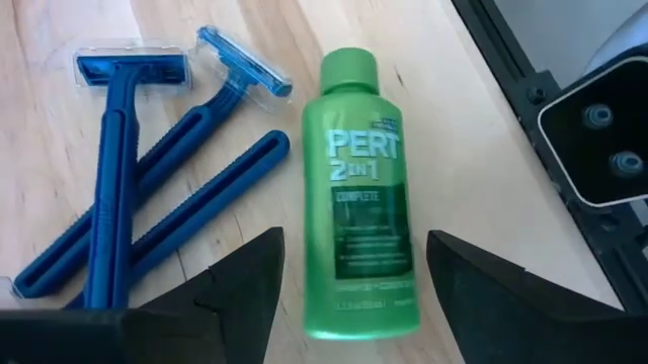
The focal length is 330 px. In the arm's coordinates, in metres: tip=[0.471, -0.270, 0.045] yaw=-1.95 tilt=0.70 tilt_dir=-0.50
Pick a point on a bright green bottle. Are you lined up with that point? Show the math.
Bright green bottle: pixel (361, 192)
Spot straight below the gripper: (357, 242)
Error right in the picture ≈ 0.000 m
Error up in the picture ≈ 0.013 m
Picture right, in the arm's axes = (cos(yaw), sin(yaw)) = (cos(-1.95), sin(-1.95)) = (-0.370, -0.929)
Picture up, in the arm's axes = (-sin(yaw), cos(yaw)) = (0.929, -0.370)
Move = error right × picture right + error up × picture up = 0.000 × (-0.370, -0.929) + 0.013 × (0.929, -0.370) = (0.012, -0.005) m
New position = tip + move = (0.471, -0.270) + (0.012, -0.005) = (0.483, -0.275) m
Distance to move = √(0.012² + (-0.005)²) = 0.013 m
Lined up (within 0.02 m)? 0.013 < 0.02, so yes
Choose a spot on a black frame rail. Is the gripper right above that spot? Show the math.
Black frame rail: pixel (527, 91)
Spot straight below the gripper: (357, 242)
Error right in the picture ≈ 0.079 m
Error up in the picture ≈ 0.067 m
Picture right, in the arm's axes = (cos(yaw), sin(yaw)) = (cos(-1.95), sin(-1.95)) = (-0.370, -0.929)
Picture up, in the arm's axes = (-sin(yaw), cos(yaw)) = (0.929, -0.370)
Move = error right × picture right + error up × picture up = 0.079 × (-0.370, -0.929) + 0.067 × (0.929, -0.370) = (0.033, -0.098) m
New position = tip + move = (0.471, -0.270) + (0.033, -0.098) = (0.504, -0.368) m
Distance to move = √(0.033² + (-0.098)²) = 0.103 m
Lined up (within 0.02 m)? 0.103 ≥ 0.02, so no
